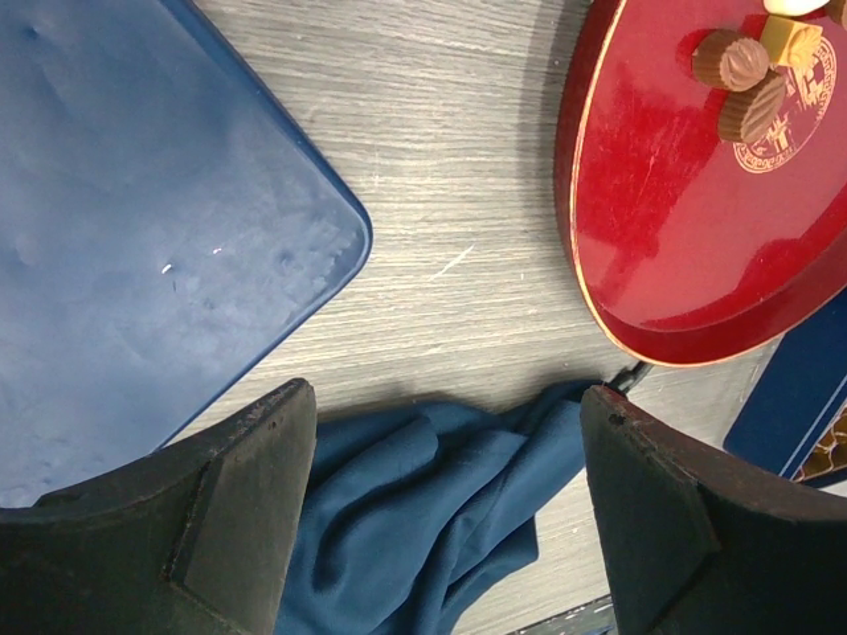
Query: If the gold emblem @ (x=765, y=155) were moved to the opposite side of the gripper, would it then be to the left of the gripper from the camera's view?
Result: Yes.
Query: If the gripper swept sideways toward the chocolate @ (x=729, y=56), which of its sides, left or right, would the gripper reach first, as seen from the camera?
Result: Left.
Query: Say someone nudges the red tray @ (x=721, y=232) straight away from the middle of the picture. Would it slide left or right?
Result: Right.
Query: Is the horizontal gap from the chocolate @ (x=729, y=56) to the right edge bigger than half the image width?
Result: No.
